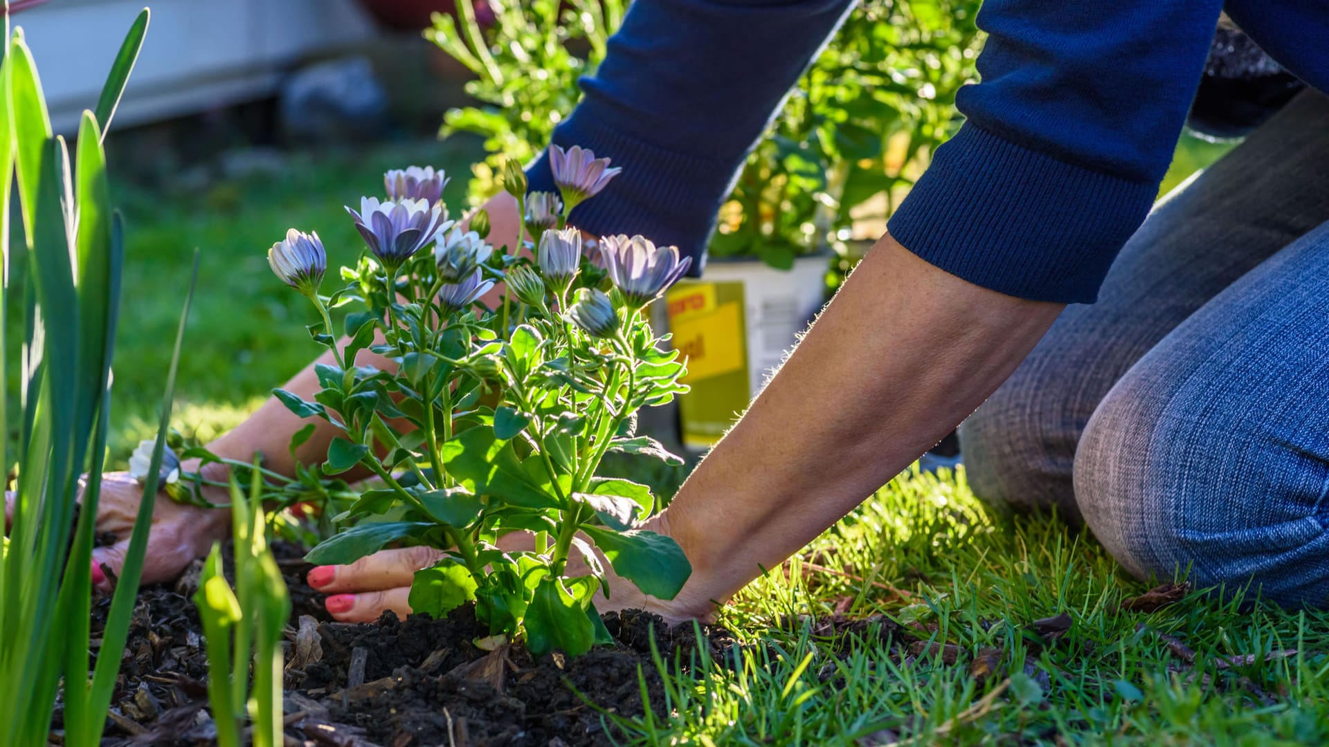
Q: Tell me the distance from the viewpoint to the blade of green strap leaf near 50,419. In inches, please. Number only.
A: 29.6
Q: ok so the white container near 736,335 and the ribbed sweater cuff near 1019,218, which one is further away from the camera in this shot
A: white container
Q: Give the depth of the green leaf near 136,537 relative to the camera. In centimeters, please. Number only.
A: 76.3
